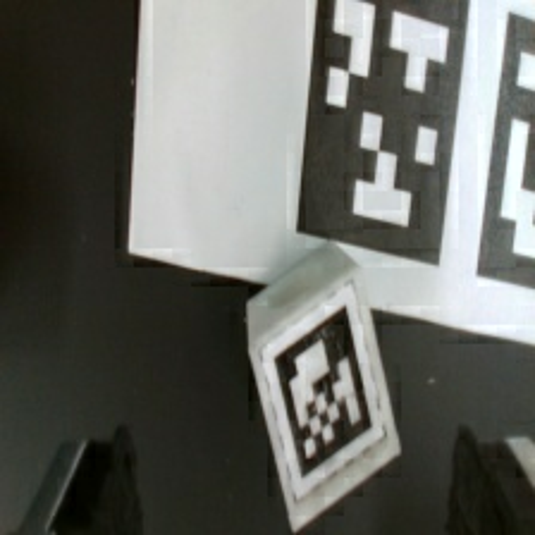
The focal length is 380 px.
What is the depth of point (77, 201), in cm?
11.6
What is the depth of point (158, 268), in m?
0.120
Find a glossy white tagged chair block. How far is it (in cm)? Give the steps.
Location: (314, 352)
Opposite edges: (263, 398), (381, 370)
Apparent size = √((381 − 263)² + (398 − 370)²) = 121 px
Physical size ≈ 3.0 cm
Depth = focal length × physical size / apparent size = 380 × 3.0 / 121 = 9.4 cm
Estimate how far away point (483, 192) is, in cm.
12.4
